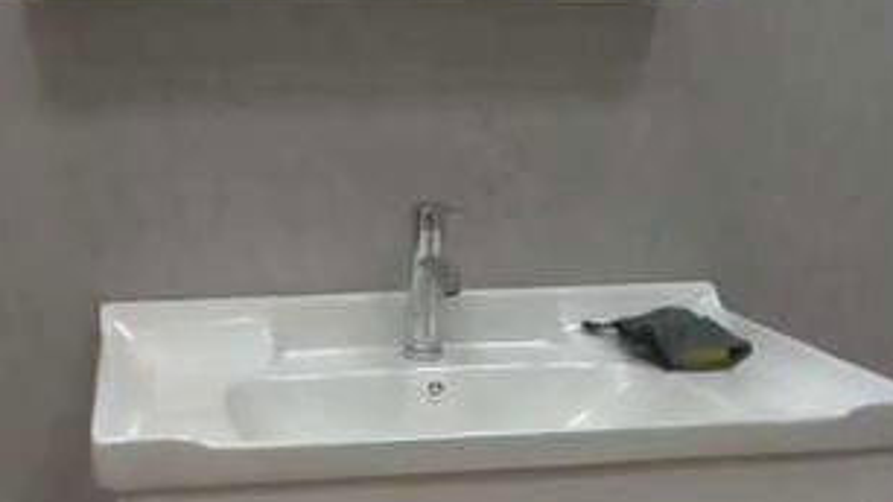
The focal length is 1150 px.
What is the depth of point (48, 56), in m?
1.360
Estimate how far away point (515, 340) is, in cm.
148.4
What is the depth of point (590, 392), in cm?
138.0
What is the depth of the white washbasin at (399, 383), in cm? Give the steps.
Real span ≈ 78.8 cm
Opposite edges: (97, 399), (837, 360)
Apparent span = √((837 − 97)² + (399 − 360)²) = 741 px
Distance = focal length × real span ÷ apparent span = 1150 × 78.8 ÷ 741 = 122.3 cm
